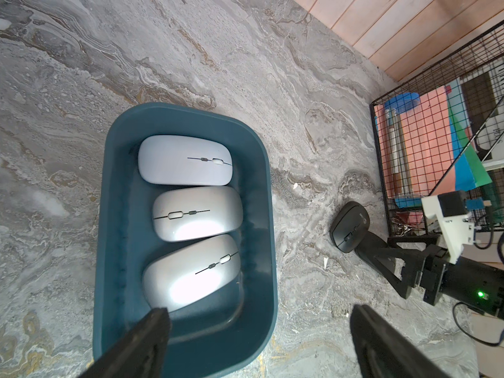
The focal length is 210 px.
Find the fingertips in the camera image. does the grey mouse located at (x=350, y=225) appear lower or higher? The grey mouse located at (x=350, y=225) is higher in the camera image.
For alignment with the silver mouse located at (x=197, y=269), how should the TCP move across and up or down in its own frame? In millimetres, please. To line the gripper up with the silver mouse located at (x=197, y=269) in its own frame, it should move 70 mm left and 91 mm down.
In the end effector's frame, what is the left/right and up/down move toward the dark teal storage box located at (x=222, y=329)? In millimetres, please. The sideways and vertical offset from the gripper's axis to the dark teal storage box located at (x=222, y=329) is 45 mm left and 167 mm down.
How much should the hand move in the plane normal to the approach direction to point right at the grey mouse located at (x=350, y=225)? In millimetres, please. The alignment correction needed for the grey mouse located at (x=350, y=225) in the tool frame is 157 mm right and 124 mm down.
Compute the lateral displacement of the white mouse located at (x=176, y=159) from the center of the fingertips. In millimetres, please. 98 mm left to line up with the white mouse located at (x=176, y=159).
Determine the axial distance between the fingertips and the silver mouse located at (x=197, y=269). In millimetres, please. I'd say 113 mm.
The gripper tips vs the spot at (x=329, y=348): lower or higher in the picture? The gripper tips are higher in the picture.
